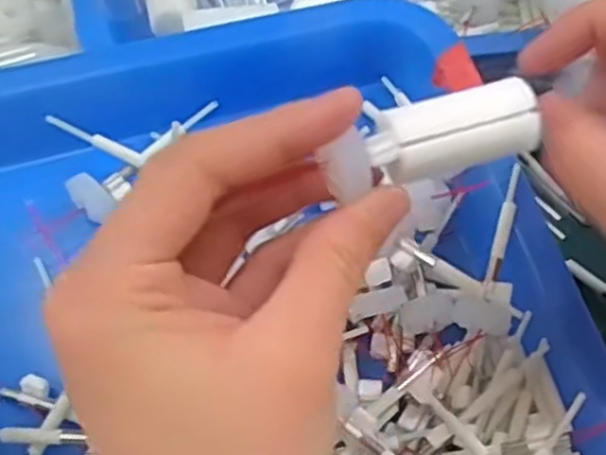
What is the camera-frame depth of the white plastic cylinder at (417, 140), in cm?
19.4
